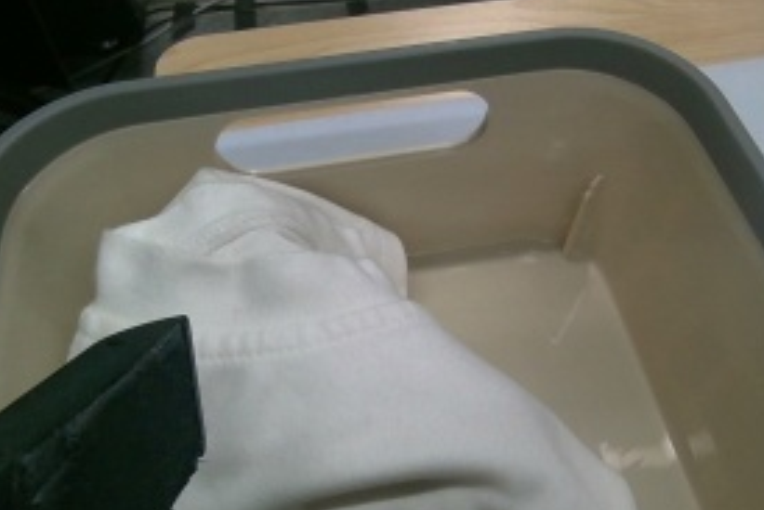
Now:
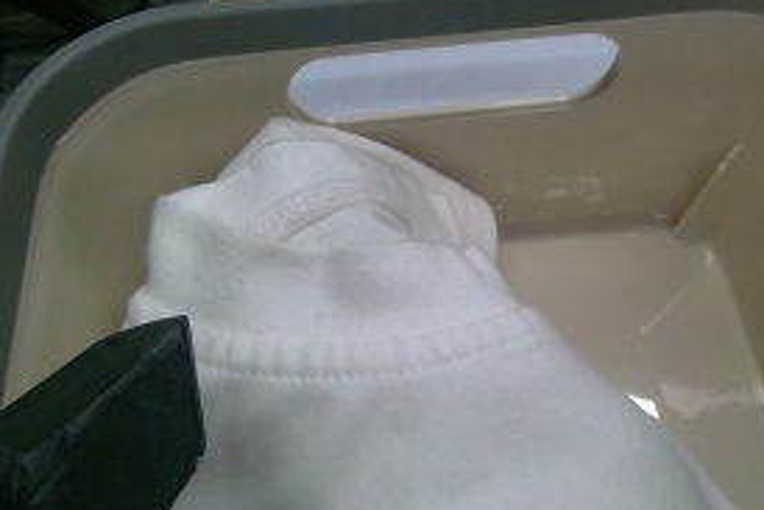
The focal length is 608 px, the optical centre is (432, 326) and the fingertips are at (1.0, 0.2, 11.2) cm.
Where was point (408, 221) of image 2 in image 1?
[314, 242]
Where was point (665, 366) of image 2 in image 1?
[563, 366]
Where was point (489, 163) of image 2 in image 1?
[394, 203]
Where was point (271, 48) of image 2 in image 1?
[200, 113]
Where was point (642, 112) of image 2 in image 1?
[515, 154]
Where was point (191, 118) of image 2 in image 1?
[133, 172]
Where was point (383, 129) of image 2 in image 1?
[298, 176]
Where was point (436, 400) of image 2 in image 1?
[328, 368]
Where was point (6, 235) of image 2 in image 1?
out of view
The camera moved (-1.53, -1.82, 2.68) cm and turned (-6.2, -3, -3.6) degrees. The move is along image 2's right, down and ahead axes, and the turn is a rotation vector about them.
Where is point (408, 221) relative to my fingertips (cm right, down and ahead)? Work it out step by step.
Same point in image 1: (314, 242)
Lens distortion: small
With the camera's turn undone = (314, 242) rotated by (6.2, 3, 3.6) degrees = (352, 168)
Disparity in x = 352 - 408 = -56 px
Pixels from centre = 352 - 432 = -80 px
Depth = (focal length * move right - pixels from centre * move ahead) / disparity = (608 * (-1.53) - (-80) * 2.68) / (-56) = (-930.24 - (-214.4)) / (-56) = -715.84 / (-56) = 12.8 cm
Right of the camera = (x - centre x) * depth / focal length = (408 - 432) * 12.8 / 608 = -0.5 cm
Down from the camera = (y - centre y) * depth / focal length = (221 - 326) * 12.8 / 608 = -2.2 cm
Offset = (right, down, depth) - fingertips = (-0.5, -2.2, 12.8) - (1.0, 0.2, 11.2) = (-1.5, -2.4, 1.6) cm
Would the fingertips close on that exact spot? no
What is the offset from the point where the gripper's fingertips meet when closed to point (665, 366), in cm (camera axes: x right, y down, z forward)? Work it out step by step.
Same point in image 1: (563, 366)
Lens distortion: small
With the camera's turn undone = (563, 366) rotated by (6.2, 3, 3.6) degrees = (596, 309)
Disparity in x = 596 - 665 = -69 px
Pixels from centre = 596 - 432 = 164 px
Depth = (focal length * move right - pixels from centre * move ahead) / disparity = (608 * (-1.53) - 164 * 2.68) / (-69) = (-930.24 - 439.52) / (-69) = -1369.76 / (-69) = 19.9 cm
Right of the camera = (x - centre x) * depth / focal length = (665 - 432) * 19.9 / 608 = 7.6 cm
Down from the camera = (y - centre y) * depth / focal length = (366 - 326) * 19.9 / 608 = 1.3 cm
Offset = (right, down, depth) - fingertips = (7.6, 1.3, 19.9) - (1.0, 0.2, 11.2) = (6.6, 1.1, 8.7) cm
Would the fingertips close on that exact spot? no
